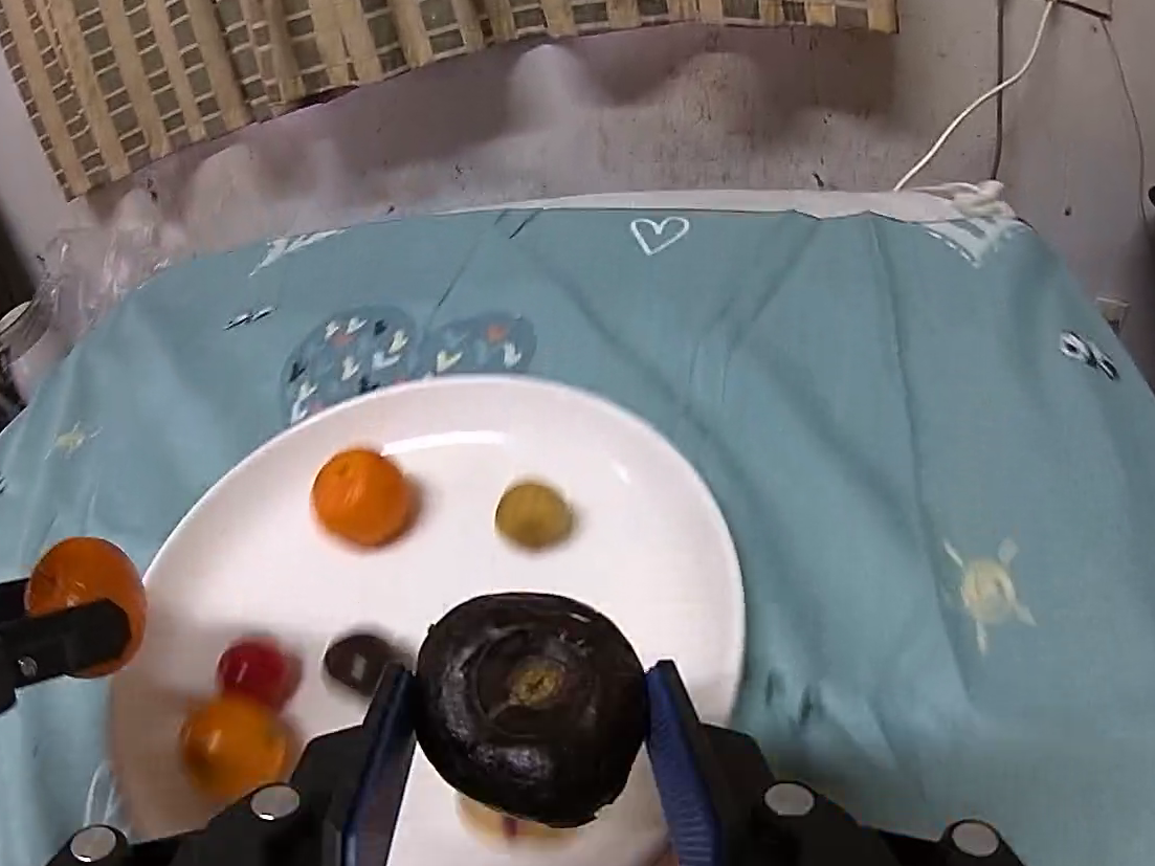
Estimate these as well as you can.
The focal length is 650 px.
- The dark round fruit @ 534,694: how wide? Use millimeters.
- 44 millimeters
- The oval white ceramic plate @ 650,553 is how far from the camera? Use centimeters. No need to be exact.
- 24 centimeters
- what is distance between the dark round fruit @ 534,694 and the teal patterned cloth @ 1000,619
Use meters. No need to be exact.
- 0.19 meters
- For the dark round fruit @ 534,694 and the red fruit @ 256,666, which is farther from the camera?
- the red fruit
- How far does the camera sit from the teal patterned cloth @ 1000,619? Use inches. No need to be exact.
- 7 inches
